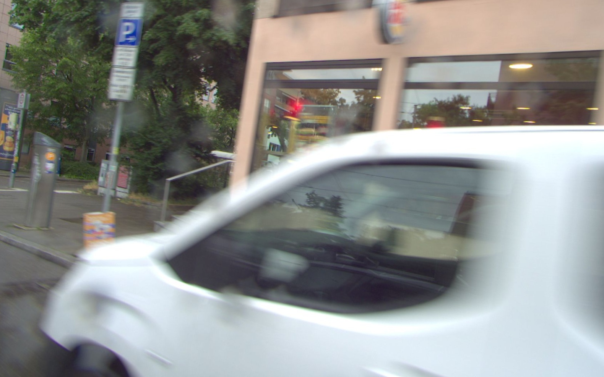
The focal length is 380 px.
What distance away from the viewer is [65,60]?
2316cm

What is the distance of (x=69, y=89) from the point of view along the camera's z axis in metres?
24.5

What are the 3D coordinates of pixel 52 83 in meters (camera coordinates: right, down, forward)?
(-15.39, -6.22, 23.72)

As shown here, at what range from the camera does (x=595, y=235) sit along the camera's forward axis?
1.01 metres

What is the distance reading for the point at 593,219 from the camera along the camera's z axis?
3.54 ft

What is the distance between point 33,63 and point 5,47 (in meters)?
8.52

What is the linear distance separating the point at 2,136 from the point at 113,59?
79.7 feet

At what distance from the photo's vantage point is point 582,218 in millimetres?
1105

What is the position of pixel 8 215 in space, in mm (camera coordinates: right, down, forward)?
(-6496, 582, 8537)

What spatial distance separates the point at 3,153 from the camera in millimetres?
24289

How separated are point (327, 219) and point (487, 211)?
1.19m

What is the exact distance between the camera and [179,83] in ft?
43.3

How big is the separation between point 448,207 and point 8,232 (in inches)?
319

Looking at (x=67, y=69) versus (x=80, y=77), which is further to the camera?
(x=80, y=77)

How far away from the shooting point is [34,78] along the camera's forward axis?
79.6ft

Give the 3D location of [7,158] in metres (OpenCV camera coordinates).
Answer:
(-18.67, -1.82, 24.38)

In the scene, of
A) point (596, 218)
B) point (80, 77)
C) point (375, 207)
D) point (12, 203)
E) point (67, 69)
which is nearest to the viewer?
point (596, 218)

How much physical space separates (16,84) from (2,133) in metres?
4.13

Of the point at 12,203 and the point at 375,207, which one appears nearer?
the point at 375,207

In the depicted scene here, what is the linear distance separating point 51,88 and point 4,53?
955cm

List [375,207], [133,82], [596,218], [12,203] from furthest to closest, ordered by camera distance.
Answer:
[12,203] > [133,82] > [375,207] > [596,218]

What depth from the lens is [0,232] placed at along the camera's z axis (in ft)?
22.2

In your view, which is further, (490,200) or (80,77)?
(80,77)
